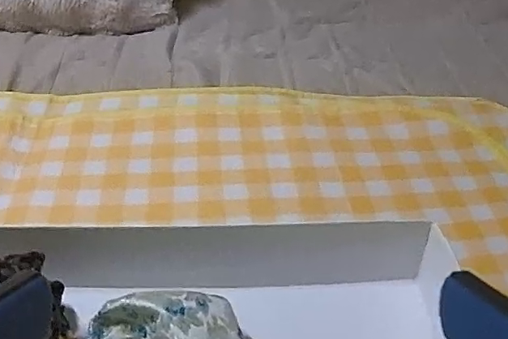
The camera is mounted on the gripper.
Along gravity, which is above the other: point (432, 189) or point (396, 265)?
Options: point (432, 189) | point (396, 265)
point (396, 265)

